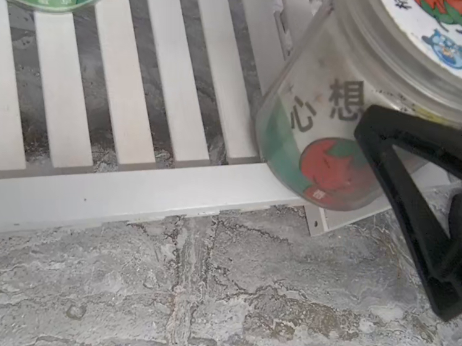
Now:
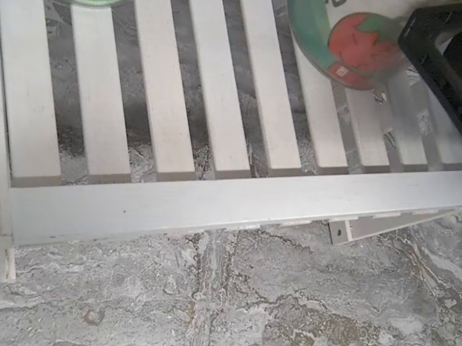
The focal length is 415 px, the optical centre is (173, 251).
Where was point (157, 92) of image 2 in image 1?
[117, 90]
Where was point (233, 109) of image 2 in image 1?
[192, 104]
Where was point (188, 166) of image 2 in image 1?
[149, 158]
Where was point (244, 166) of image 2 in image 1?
[203, 156]
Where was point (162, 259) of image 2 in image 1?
[141, 255]
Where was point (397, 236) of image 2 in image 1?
[375, 226]
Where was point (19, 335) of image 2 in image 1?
[3, 330]
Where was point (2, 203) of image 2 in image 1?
out of view
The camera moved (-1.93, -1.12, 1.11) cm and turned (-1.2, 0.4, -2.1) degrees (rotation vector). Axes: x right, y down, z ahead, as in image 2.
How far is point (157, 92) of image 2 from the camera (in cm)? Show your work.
Match in image 1: (117, 90)
Lens distortion: small, but non-square pixels can throw off triangulation
Depth ≈ 19.9 cm
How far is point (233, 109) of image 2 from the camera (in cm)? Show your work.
Match in image 1: (192, 104)
Lens distortion: small, but non-square pixels can throw off triangulation
Depth ≈ 21.1 cm
